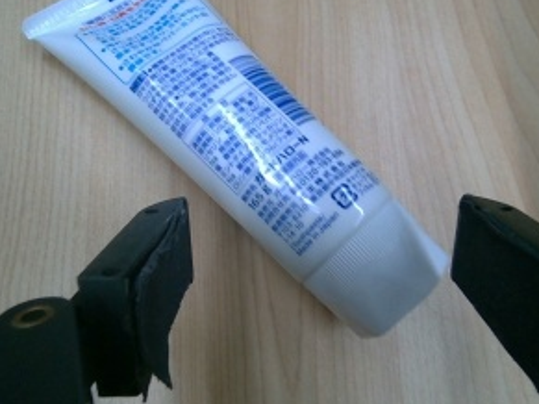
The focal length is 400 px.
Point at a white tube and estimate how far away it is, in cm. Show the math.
Location: (137, 32)
Opposite edges: (201, 185), (286, 90)
Apparent size = √((286 − 201)² + (185 − 90)²) = 127 px
Physical size ≈ 3.9 cm
Distance = focal length × physical size ÷ apparent size = 400 × 3.9 ÷ 127 = 12.3 cm
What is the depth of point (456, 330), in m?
0.145
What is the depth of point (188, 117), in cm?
12.0
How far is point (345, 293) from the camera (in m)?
0.112
